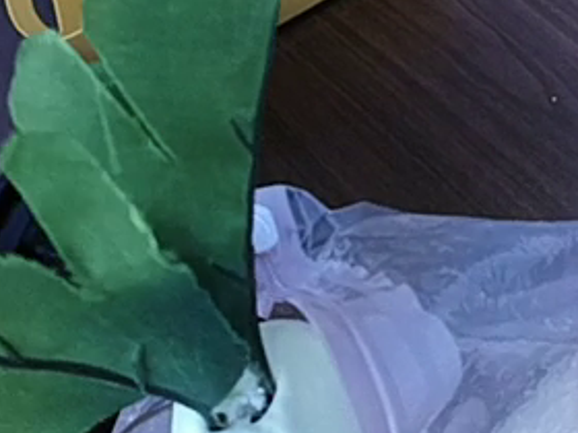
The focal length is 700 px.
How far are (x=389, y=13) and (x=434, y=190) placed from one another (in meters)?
0.138

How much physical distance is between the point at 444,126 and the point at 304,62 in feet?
0.374

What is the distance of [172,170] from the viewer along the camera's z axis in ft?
0.352

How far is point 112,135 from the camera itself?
10.6cm

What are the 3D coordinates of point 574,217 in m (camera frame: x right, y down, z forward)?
(0.172, 0.004, 0.401)

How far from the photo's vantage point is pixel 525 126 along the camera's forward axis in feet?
1.400

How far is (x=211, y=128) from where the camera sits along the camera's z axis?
0.107 meters

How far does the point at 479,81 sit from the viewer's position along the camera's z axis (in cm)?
44.5

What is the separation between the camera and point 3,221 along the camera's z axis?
193 mm

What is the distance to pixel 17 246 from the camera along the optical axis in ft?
0.605

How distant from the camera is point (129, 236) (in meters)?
0.106

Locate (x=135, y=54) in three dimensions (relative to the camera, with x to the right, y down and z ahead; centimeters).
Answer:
(-2.4, -2.4, 10.4)

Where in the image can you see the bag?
[570, 341]

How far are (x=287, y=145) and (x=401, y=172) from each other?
8.2cm
